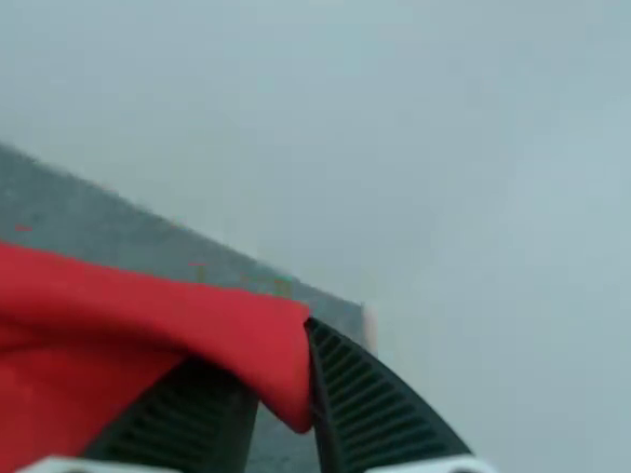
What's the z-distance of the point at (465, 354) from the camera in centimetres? 64.2
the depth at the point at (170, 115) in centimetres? 52.2
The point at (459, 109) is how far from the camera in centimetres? 60.0
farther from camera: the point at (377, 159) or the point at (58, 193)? point at (377, 159)
